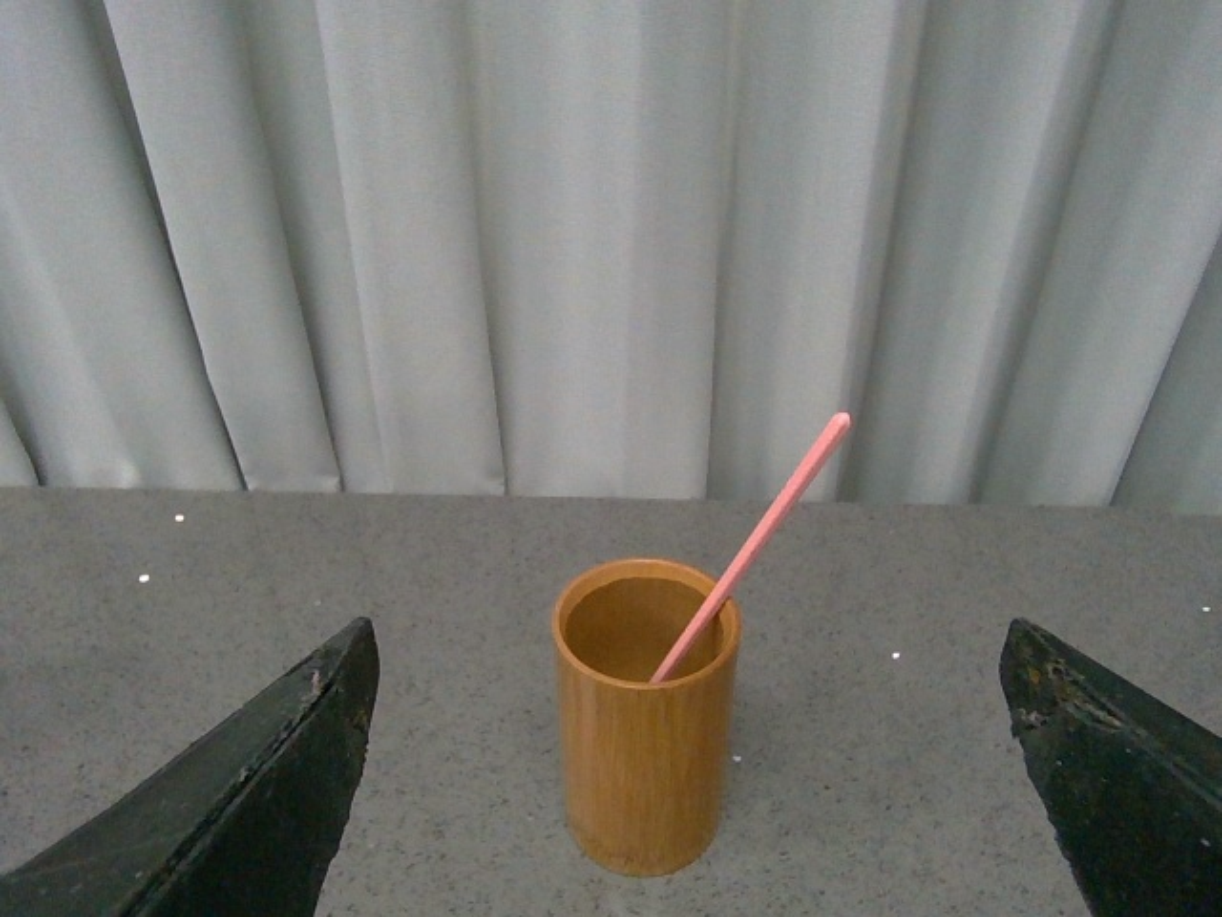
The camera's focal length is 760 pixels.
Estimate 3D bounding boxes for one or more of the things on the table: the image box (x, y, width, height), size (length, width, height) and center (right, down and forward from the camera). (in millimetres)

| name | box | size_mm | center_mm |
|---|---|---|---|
| brown cup | [552, 560, 189, 317] | [81, 77, 126] | [15, 126, 358] |

